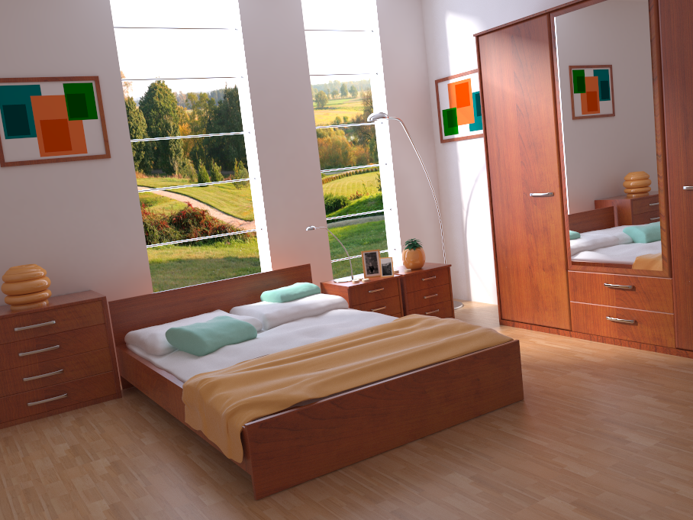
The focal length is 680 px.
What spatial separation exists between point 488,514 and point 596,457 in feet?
1.92

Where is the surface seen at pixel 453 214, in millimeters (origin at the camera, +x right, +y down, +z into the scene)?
(899, -378, 5694)

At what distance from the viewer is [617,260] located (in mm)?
3892

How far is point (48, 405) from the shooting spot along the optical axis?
12.5 feet

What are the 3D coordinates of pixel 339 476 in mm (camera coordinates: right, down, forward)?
(-29, 852, 2660)

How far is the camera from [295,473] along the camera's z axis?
2615 mm

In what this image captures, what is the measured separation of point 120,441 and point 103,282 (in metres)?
1.36

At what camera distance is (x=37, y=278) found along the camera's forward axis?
384 centimetres

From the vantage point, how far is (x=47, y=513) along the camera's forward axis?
2.61 m

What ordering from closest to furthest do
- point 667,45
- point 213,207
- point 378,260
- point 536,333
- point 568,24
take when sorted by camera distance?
1. point 667,45
2. point 568,24
3. point 536,333
4. point 378,260
5. point 213,207

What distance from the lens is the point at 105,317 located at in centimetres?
396

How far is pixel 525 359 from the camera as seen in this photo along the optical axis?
3917 mm

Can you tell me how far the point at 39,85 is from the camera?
4.08m

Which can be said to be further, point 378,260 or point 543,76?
point 378,260

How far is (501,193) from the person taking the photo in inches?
180

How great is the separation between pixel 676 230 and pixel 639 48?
3.20 ft

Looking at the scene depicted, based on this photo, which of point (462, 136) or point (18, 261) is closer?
point (18, 261)

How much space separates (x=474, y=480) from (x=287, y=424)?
2.38 ft

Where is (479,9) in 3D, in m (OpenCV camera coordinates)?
(1.00, -1.87, 5.08)

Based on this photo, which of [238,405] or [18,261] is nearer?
[238,405]

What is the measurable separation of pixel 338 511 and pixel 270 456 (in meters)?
0.34

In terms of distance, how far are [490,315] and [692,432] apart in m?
2.40

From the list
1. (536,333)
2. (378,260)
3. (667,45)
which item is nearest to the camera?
(667,45)
